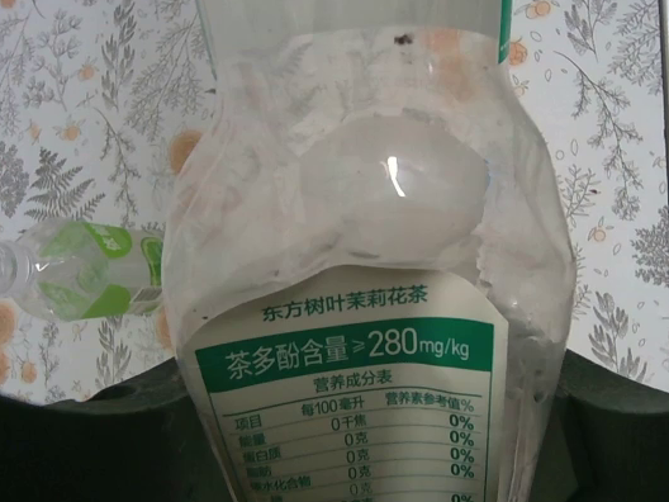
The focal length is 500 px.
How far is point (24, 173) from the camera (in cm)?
47.1
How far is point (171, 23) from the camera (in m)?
0.44
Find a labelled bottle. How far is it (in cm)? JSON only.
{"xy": [70, 269], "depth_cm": 30.5}
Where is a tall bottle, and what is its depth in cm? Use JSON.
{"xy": [371, 269], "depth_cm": 6.6}
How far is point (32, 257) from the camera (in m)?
0.29
